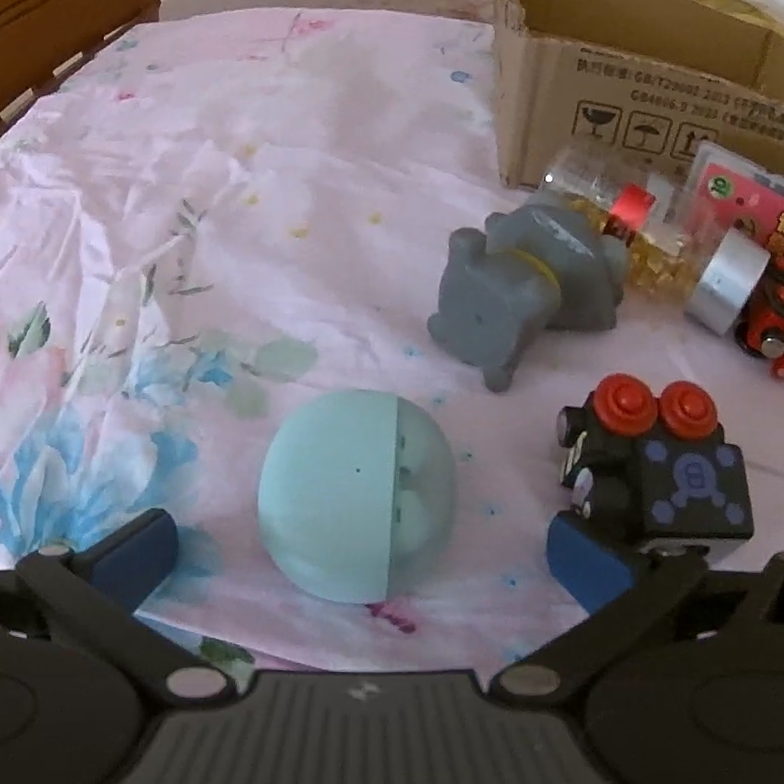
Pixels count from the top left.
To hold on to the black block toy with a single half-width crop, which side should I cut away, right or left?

left

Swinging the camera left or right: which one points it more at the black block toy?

right

